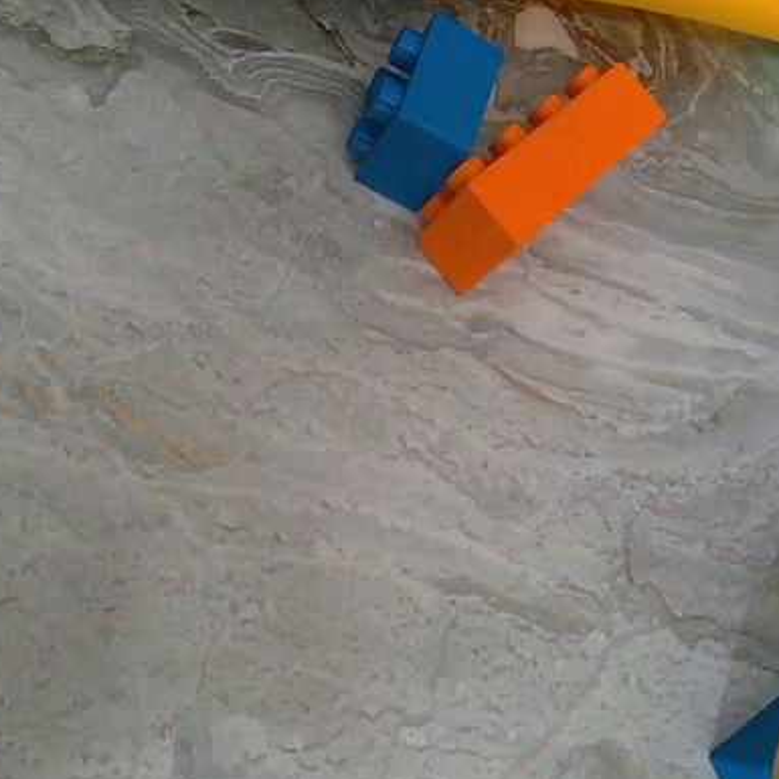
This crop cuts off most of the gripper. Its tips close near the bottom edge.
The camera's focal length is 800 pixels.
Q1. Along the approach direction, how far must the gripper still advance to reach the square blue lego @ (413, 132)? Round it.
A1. Approx. 0.13 m.

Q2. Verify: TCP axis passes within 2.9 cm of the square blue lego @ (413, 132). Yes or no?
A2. No

